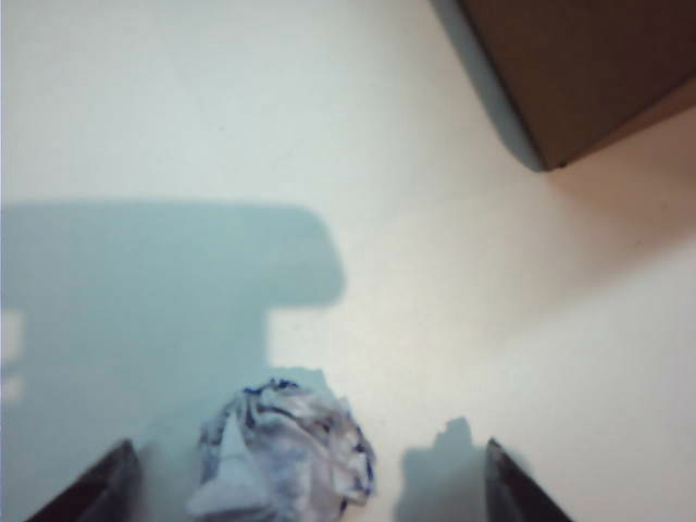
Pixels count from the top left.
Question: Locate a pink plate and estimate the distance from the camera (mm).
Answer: no pink plate in view

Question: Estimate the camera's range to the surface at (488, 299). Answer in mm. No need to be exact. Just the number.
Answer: 121

